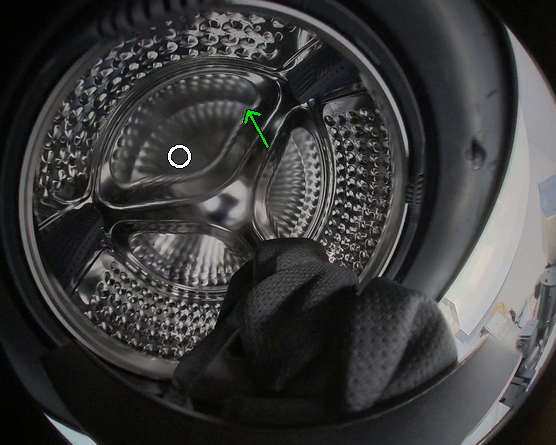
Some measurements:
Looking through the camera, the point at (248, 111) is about 229 millimeters away.
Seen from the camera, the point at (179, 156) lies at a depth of 204 millimeters.
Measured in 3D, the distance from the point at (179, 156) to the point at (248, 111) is 142 millimeters.
